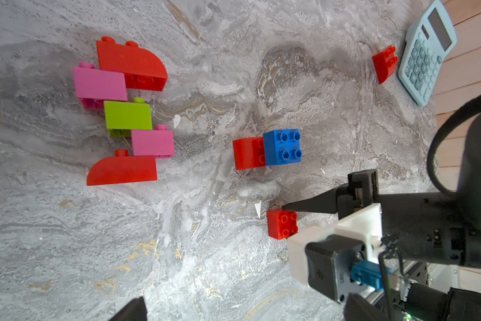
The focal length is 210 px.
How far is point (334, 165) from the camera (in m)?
0.323
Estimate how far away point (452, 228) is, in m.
0.158
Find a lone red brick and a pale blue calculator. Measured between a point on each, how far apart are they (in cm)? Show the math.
Lone red brick: at (385, 62), depth ≈ 35.2 cm
Pale blue calculator: at (425, 49), depth ≈ 41.1 cm
Difference across the image ≈ 13.3 cm
Depth difference = 41.1 - 35.2 = 5.9 cm
Straight-line distance = sqrt(difference across the image^2 + depth difference^2) = sqrt(13.3^2 + 5.9^2) = 14.5 cm
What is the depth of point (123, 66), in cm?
15.8
